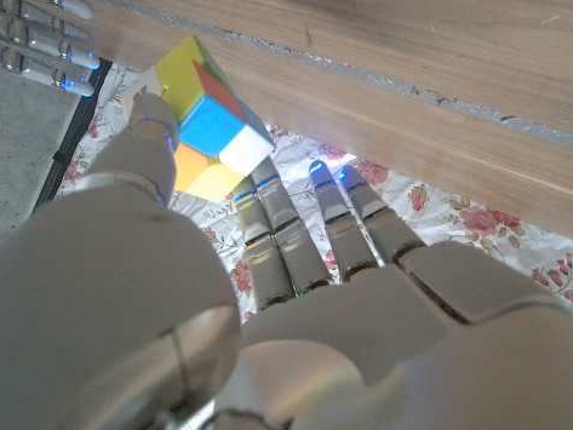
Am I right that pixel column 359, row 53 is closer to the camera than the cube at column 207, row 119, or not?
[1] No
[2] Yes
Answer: [1] No
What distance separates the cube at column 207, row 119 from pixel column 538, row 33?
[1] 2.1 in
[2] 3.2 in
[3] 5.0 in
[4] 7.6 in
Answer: [4] 7.6 in
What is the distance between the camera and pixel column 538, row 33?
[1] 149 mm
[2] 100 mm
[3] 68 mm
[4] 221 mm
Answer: [1] 149 mm
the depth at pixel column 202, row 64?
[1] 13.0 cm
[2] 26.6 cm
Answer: [1] 13.0 cm
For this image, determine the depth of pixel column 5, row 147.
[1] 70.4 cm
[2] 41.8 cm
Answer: [1] 70.4 cm
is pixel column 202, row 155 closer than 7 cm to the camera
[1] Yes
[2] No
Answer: [2] No
